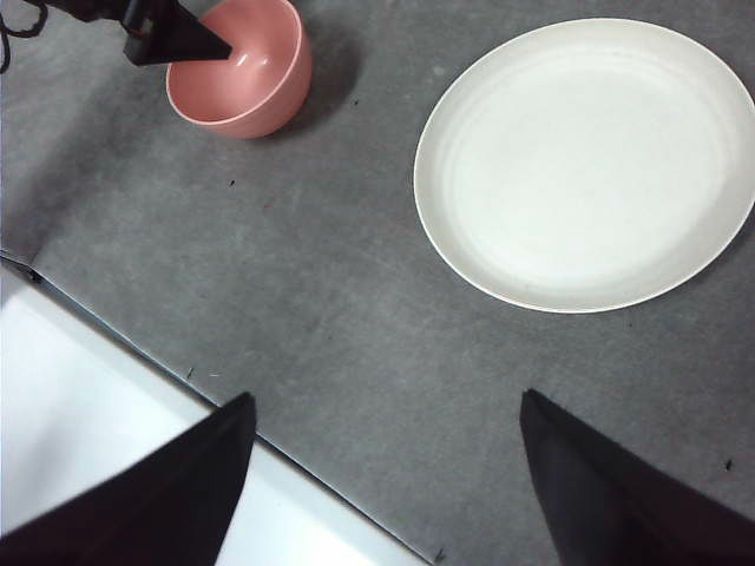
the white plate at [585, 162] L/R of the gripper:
right
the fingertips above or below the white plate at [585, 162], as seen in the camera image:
below
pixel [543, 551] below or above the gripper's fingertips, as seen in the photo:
below
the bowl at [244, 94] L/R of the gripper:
left
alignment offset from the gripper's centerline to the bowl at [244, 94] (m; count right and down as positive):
-0.129, -0.055
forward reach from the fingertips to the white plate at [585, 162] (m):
0.253
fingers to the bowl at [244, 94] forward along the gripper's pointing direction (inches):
16.1
